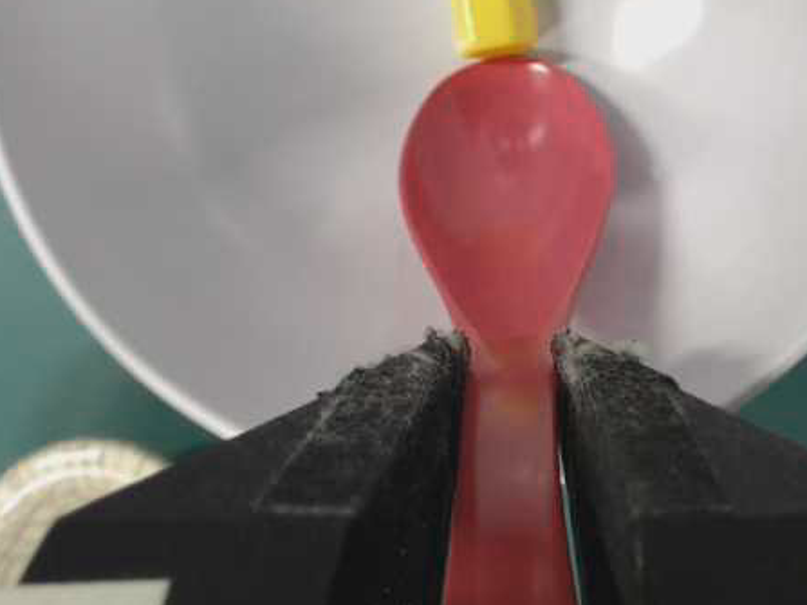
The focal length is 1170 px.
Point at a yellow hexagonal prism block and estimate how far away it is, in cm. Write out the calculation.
Pixel: (495, 8)
Edge pixels: (452, 11), (538, 11)
Size in pixels = 538 - 452 = 86 px
True size: about 1.6 cm
Depth = focal length * true size / size in pixels = 1170 * 1.6 / 86 = 21.8 cm
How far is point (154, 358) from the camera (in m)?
0.183
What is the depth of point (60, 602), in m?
0.075
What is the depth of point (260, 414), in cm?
18.3
